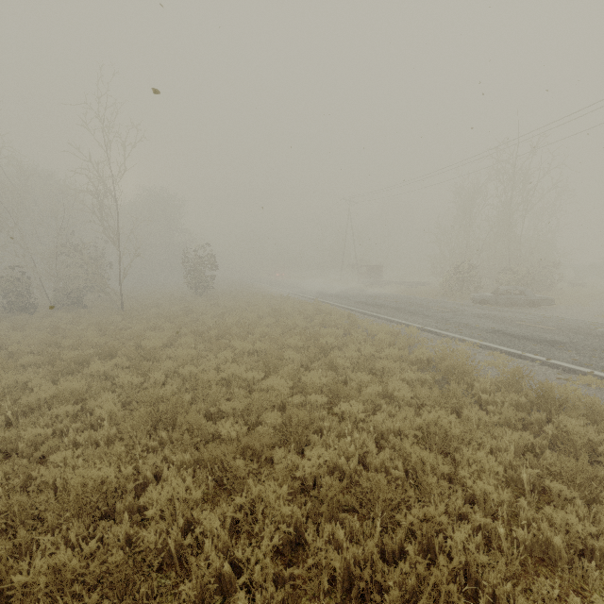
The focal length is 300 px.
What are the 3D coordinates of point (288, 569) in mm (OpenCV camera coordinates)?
(-138, 2701, 3049)

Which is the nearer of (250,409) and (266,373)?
(250,409)

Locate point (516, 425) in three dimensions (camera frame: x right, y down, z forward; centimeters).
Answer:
(411, 236, 578)

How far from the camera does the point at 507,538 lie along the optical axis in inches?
140

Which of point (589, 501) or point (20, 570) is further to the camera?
point (589, 501)

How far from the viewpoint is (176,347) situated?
1080cm

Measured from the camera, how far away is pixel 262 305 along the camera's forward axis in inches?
768

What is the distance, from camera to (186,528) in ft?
11.9

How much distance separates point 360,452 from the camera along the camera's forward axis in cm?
484

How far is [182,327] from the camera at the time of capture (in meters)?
13.3

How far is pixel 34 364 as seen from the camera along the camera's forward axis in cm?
970

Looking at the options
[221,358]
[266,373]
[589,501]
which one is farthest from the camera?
[221,358]

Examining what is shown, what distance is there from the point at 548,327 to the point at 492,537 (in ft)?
37.5

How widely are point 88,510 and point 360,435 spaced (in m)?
3.85

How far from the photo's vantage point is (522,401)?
5910mm

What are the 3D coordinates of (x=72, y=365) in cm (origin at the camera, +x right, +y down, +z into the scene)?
(-669, 185, 879)

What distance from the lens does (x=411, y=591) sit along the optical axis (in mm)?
2832

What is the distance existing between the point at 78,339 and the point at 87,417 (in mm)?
7521

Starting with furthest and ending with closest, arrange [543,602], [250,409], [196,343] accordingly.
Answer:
[196,343] > [250,409] > [543,602]

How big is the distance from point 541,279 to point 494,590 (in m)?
25.8

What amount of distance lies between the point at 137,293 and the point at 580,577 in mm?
34750

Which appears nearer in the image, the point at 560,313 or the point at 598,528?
the point at 598,528

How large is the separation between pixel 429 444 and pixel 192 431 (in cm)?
411
